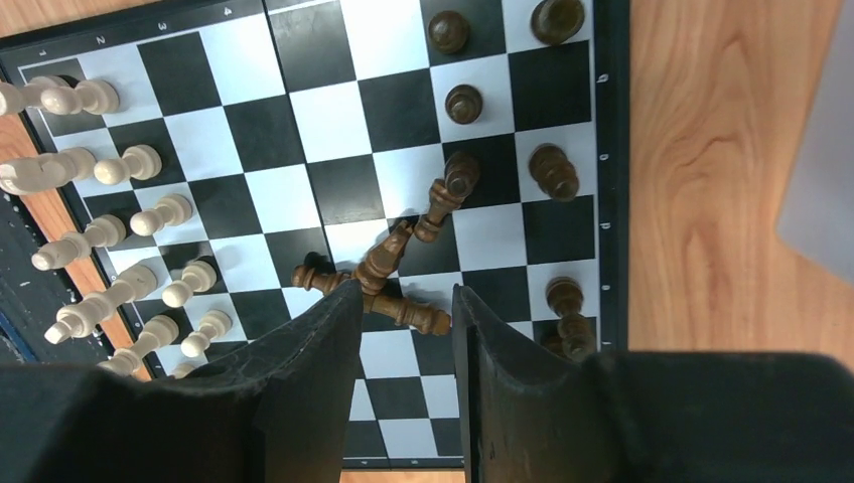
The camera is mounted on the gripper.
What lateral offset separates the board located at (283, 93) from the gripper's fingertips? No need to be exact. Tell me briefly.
Probably 6 centimeters to the left.
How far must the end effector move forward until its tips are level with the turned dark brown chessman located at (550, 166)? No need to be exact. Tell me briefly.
Roughly 5 centimeters ahead of the tips.
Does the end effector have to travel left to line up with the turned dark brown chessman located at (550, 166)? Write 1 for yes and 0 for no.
0
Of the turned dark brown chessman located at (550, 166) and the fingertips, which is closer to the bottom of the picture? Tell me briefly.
The fingertips are nearer the bottom of the picture than the turned dark brown chessman located at (550, 166).
